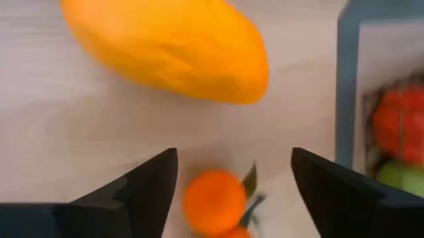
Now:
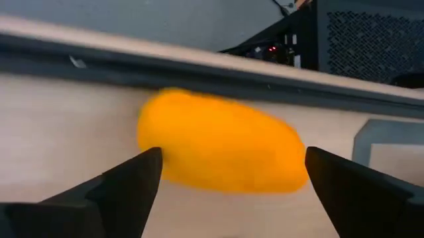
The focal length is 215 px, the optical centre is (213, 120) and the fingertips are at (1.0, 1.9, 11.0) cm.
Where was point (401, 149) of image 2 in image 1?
[396, 28]
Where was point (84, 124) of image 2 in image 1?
out of view
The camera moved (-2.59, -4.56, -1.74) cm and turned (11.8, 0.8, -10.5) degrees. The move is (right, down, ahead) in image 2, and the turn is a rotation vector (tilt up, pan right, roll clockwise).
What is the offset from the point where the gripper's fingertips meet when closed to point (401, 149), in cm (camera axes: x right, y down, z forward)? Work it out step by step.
Same point in image 1: (396, 28)
Lens distortion: small
With the camera's turn undone = (396, 28) rotated by (-11.8, -0.8, 10.5) degrees = (391, 109)
Disparity in y = 109 - 149 = -40 px
Pixels from centre = 109 - 120 = -11 px
Depth = (focal length * move down - pixels from centre * move ahead) / disparity = (215 * (-4.56) - (-11) * (-1.74)) / (-40) = (-980.4 - 19.14) / (-40) = -999.54 / (-40) = 25.0 cm
Right of the camera ~ 22.2 cm
Down from the camera ~ 3.4 cm
Offset = (right, down, depth) - fingertips = (22.2, 3.4, 25.0) - (1.0, 1.9, 11.0) = (21.2, 1.5, 14.0) cm
Between the fingers? no
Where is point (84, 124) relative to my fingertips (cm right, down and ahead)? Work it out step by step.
Same point in image 1: out of view, so can't triangulate
Estimated depth ~ 13.1 cm
Right of the camera = (x - centre x) * depth / focal length = (84 - 213) * 13.1 / 215 = -7.9 cm
Down from the camera = (y - centre y) * depth / focal length = (124 - 120) * 13.1 / 215 = 0.2 cm
Offset = (right, down, depth) - fingertips = (-7.9, 0.2, 13.1) - (1.0, 1.9, 11.0) = (-8.9, -1.7, 2.1) cm
Between the fingers? no
